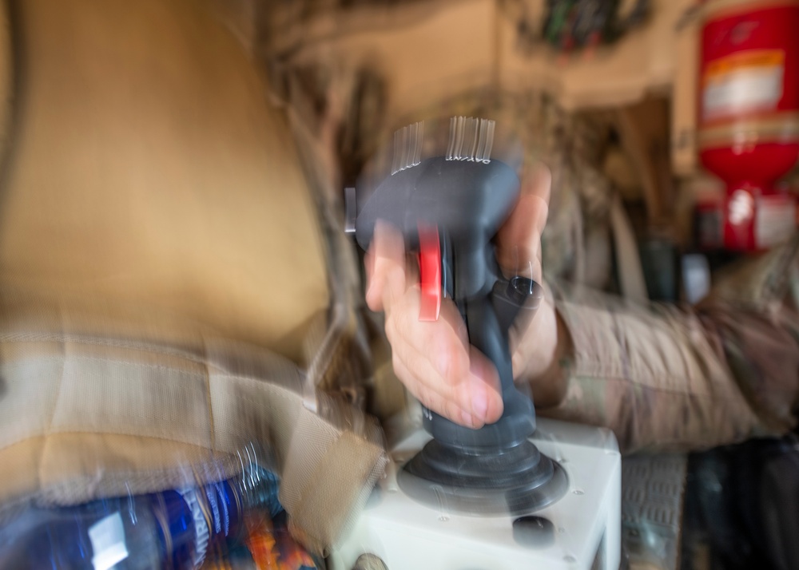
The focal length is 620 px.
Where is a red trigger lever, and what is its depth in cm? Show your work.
Pixel: (429, 272)
Opposite edges: (429, 226), (430, 320)
Span in the image = √((430 − 429)² + (320 − 226)²) = 94 px
Physical span ≈ 4.5 cm
Depth = focal length × physical span / span in the image = 620 × 4.5 / 94 = 29.7 cm
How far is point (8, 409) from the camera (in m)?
0.293
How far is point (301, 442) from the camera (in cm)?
33.9
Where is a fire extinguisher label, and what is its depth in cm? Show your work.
Pixel: (743, 83)
Opposite edges: (702, 102), (784, 64)
Span in the image = √((784 − 702)² + (102 − 64)²) = 90 px
Physical span ≈ 10.1 cm
Depth = focal length × physical span / span in the image = 620 × 10.1 / 90 = 69.6 cm
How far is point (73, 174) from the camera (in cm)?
34.6
